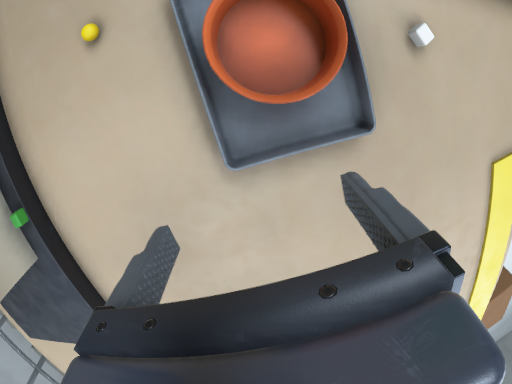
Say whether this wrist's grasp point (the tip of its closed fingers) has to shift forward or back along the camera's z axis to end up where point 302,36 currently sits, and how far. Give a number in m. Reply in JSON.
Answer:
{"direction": "forward", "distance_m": 0.053}

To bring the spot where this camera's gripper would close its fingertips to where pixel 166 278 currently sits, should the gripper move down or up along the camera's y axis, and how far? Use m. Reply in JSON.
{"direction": "down", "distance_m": 0.035}

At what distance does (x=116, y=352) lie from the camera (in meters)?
0.054

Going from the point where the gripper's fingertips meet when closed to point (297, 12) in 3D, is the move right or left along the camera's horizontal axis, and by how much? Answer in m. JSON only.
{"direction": "right", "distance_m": 0.040}

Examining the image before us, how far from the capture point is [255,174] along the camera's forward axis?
27.1 centimetres

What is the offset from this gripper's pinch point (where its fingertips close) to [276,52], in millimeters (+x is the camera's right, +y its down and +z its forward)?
(20, -144, 59)

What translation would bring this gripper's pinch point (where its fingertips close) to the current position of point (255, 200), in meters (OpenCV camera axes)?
(0.000, -0.005, 0.127)

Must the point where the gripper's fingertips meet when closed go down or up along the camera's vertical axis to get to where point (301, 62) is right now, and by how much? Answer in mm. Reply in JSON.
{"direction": "up", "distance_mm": 136}

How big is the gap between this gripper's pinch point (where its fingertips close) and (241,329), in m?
0.103

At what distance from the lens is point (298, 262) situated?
0.319 m

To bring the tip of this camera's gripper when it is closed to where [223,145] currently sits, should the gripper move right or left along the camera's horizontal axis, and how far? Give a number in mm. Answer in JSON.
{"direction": "left", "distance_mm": 30}

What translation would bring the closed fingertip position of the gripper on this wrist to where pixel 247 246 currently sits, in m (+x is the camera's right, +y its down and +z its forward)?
(-0.010, 0.052, 0.152)

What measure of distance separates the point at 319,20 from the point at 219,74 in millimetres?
115

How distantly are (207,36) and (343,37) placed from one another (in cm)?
10.9

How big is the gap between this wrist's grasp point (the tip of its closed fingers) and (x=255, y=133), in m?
0.119

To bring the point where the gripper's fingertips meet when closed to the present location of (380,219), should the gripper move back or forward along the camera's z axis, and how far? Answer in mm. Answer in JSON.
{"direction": "back", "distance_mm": 60}

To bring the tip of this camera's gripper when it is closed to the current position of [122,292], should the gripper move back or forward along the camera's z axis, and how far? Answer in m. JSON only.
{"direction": "back", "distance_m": 0.055}

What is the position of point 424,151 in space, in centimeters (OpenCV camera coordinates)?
(20.3, -4.9, 26.1)

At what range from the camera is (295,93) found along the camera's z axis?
0.198m

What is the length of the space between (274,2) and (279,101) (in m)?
0.106
